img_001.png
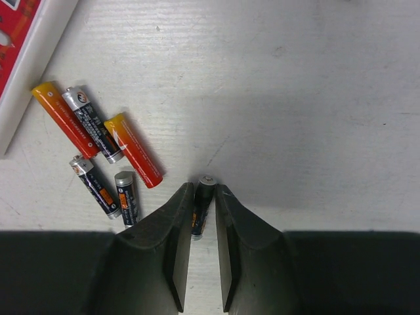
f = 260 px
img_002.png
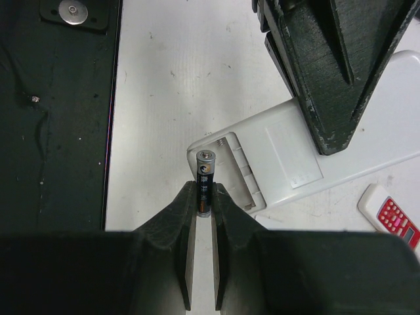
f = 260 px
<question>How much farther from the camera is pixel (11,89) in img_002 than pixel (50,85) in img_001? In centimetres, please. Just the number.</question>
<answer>14.1</answer>
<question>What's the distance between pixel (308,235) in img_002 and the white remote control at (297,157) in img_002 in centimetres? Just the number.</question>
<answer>11.0</answer>
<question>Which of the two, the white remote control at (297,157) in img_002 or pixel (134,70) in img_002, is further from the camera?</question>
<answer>pixel (134,70) in img_002</answer>
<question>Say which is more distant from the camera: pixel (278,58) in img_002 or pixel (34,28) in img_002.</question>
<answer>pixel (34,28) in img_002</answer>
